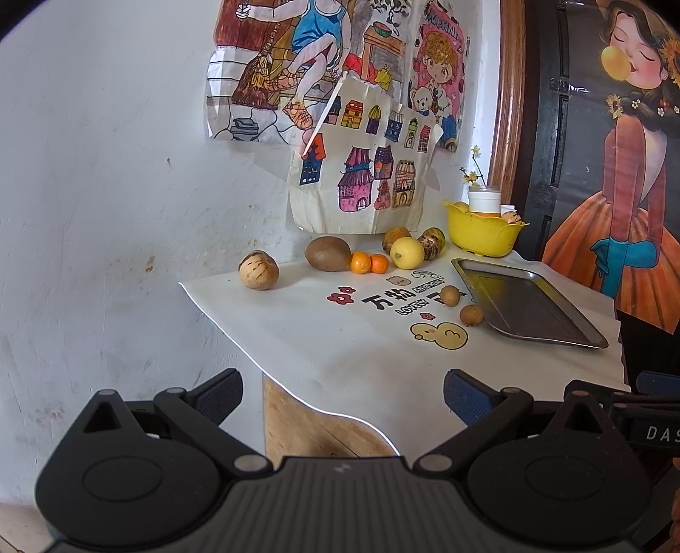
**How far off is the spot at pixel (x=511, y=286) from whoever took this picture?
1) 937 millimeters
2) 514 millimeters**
2

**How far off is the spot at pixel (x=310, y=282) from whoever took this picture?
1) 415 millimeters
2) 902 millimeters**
1

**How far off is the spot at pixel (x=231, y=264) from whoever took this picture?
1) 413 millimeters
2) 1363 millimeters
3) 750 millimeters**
1

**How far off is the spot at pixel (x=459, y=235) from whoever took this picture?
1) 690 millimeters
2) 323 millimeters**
1

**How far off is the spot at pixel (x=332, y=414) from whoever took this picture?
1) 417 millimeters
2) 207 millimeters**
2

